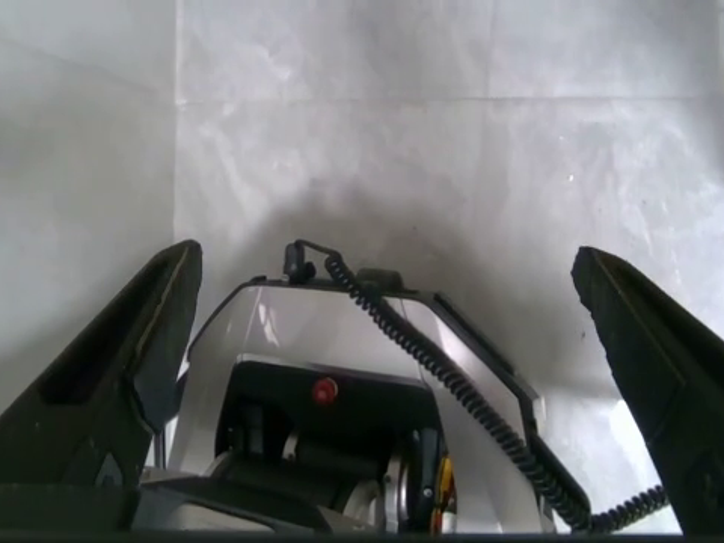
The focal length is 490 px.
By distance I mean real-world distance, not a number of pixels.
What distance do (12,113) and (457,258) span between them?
24.65 inches

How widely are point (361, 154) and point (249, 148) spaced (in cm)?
20.8

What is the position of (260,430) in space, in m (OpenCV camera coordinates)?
(-0.119, 0.186, 0.575)

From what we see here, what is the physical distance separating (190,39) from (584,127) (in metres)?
0.668

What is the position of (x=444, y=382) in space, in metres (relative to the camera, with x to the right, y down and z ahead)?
(0.084, 0.113, 0.506)

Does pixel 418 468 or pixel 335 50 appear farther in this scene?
pixel 335 50

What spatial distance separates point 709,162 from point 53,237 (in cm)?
87.4

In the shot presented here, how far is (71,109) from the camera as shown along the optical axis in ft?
2.280

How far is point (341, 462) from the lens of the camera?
53.7 cm

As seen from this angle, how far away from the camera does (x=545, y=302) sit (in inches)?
26.87

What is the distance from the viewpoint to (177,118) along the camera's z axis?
2.867 ft

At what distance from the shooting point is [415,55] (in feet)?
2.420

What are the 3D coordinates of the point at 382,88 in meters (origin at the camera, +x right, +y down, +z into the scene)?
(0.031, -0.282, 0.759)

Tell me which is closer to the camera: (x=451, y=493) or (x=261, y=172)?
(x=451, y=493)

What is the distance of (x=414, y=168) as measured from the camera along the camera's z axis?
0.746m

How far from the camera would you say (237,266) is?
87.8 cm

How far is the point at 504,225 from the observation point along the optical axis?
69.8cm

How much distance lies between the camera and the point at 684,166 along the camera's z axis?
61.2 cm

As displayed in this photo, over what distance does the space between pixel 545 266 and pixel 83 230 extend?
2.223ft

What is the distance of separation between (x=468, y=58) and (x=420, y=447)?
0.536 metres

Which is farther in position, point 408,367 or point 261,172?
point 261,172
